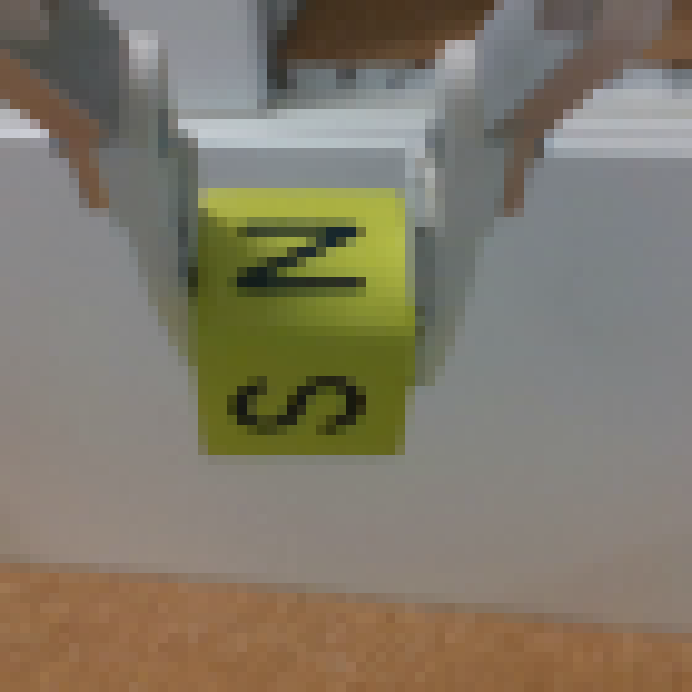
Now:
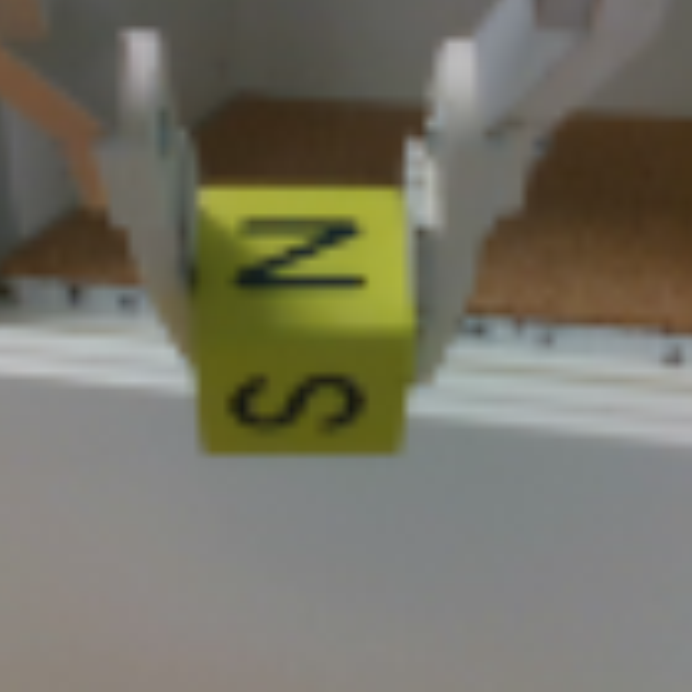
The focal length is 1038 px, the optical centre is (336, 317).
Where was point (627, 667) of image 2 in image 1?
out of view
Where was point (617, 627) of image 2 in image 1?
out of view
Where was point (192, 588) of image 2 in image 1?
[469, 314]
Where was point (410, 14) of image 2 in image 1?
out of view
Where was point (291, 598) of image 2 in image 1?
[554, 315]
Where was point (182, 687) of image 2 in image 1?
[455, 395]
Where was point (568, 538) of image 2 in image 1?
out of view
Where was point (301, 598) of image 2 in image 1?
[562, 315]
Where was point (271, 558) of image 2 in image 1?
[539, 284]
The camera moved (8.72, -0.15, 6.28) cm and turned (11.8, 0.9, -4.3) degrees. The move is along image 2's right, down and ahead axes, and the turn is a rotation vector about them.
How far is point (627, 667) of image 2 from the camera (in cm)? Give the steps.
Same point in image 1: out of view, so can't triangulate
Depth ~ 31.0 cm
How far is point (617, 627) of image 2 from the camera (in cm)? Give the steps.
Same point in image 1: out of view, so can't triangulate
Depth ~ 30.6 cm
